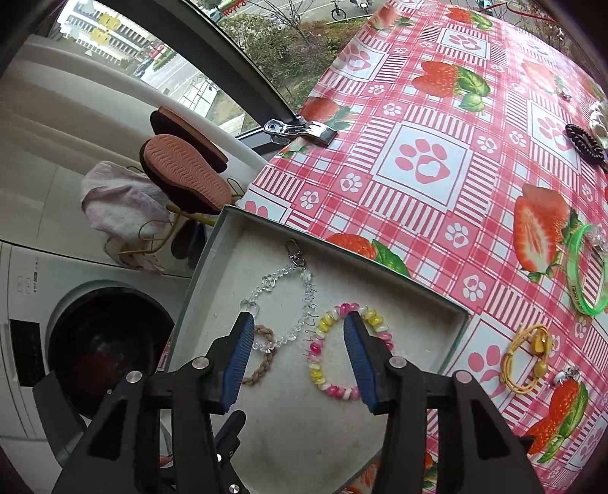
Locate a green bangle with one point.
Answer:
(583, 274)

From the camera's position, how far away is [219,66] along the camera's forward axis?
40.5 cm

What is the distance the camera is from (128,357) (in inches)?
23.46

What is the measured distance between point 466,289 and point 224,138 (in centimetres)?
61.3

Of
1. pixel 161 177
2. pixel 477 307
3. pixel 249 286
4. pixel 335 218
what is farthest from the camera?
pixel 161 177

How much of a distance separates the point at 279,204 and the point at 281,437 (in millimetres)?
227

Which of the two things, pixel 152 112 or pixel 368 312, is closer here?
pixel 368 312

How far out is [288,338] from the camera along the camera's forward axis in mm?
187

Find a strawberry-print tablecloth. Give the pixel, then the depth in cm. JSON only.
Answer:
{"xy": [436, 160], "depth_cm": 15.9}

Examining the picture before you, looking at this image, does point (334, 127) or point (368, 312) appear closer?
point (368, 312)

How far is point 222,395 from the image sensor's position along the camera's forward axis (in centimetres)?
6.4

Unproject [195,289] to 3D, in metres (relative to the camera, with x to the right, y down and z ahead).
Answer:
(-0.100, 0.029, 0.214)

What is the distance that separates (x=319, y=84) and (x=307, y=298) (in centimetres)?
23.6

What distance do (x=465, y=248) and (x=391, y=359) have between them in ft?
0.395

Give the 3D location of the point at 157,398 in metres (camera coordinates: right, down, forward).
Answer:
(-0.050, 0.050, 0.061)

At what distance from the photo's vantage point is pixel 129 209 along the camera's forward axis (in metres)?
0.411

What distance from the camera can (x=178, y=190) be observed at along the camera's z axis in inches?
15.86

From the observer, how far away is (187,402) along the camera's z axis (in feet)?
0.184

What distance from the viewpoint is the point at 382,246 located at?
0.172 metres

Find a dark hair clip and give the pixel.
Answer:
(583, 142)
